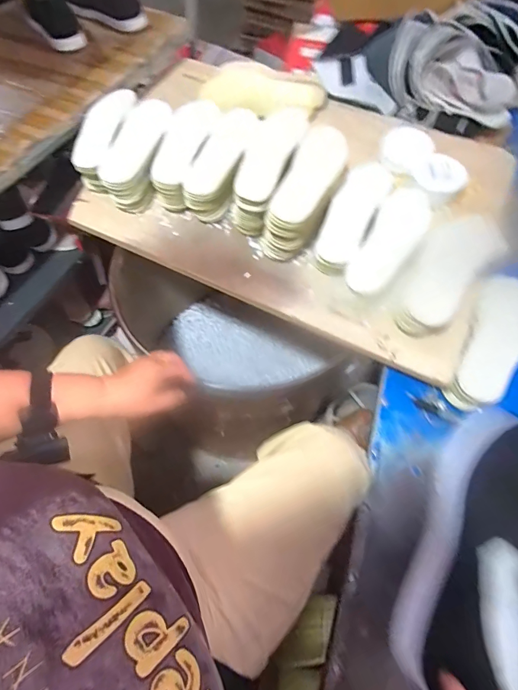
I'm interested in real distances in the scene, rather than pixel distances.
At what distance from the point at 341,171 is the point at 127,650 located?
2.227 ft

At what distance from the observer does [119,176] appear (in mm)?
681

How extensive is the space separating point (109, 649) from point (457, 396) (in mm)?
578

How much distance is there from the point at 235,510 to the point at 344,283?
40.4 cm

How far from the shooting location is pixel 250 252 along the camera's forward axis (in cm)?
70.5

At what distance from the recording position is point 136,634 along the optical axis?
0.743 ft

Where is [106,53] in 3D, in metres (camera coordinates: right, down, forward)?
(-0.373, -0.712, 0.879)

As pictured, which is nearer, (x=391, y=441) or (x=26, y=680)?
(x=26, y=680)

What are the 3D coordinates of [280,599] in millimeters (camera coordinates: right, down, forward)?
(24, 303, 460)

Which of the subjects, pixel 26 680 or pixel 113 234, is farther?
pixel 113 234

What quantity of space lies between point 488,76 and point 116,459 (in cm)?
110.2

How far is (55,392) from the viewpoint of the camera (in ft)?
1.406

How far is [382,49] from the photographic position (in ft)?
2.758

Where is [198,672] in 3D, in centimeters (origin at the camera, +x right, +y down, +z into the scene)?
(-3.8, 20.2, 23.7)

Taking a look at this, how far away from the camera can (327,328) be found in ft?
2.131

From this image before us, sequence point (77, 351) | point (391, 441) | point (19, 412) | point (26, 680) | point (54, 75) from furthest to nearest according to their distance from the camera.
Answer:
point (54, 75) → point (77, 351) → point (391, 441) → point (19, 412) → point (26, 680)

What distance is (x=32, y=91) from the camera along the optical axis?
32.27 inches

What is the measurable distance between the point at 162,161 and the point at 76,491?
61.1 centimetres

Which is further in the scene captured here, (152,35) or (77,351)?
(152,35)

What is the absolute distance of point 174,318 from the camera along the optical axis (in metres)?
1.180

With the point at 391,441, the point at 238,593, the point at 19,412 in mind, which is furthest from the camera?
the point at 391,441

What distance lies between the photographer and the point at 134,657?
0.217 m

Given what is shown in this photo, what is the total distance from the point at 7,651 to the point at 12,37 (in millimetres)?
1317
